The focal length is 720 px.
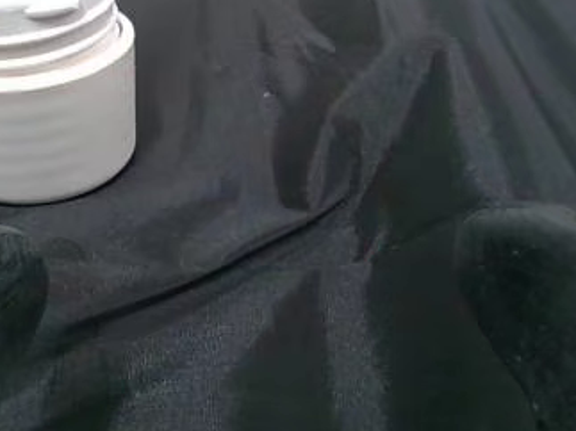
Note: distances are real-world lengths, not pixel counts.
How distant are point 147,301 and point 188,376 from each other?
2.1cm

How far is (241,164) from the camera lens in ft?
0.611

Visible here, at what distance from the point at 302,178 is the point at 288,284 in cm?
3.8

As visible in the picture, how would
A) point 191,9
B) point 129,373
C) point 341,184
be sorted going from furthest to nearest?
point 191,9 → point 341,184 → point 129,373

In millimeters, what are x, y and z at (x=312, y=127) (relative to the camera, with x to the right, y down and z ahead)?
(7, -25, 202)

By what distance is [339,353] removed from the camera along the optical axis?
138mm

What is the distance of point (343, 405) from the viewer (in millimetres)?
128

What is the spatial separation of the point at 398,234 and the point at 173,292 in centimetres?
5.3

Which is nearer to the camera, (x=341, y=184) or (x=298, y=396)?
(x=298, y=396)

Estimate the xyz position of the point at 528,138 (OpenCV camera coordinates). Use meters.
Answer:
(0.063, -0.021, 0.199)

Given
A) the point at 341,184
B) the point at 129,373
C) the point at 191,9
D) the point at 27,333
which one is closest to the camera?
the point at 27,333

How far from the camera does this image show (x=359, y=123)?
20.2 cm

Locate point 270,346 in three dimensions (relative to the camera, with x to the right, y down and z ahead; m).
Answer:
(-0.004, 0.024, 0.138)

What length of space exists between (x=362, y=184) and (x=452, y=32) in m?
0.101

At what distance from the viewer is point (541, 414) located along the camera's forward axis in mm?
89

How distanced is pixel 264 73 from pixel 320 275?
3.69 inches

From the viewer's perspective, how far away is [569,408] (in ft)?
0.272

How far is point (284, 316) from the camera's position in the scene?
14.4 centimetres

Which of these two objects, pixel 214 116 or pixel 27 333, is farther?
pixel 214 116

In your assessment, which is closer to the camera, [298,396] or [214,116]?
[298,396]

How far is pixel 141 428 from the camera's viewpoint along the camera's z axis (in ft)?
0.395

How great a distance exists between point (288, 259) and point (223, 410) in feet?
0.138

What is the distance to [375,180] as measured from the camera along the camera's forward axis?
182 mm
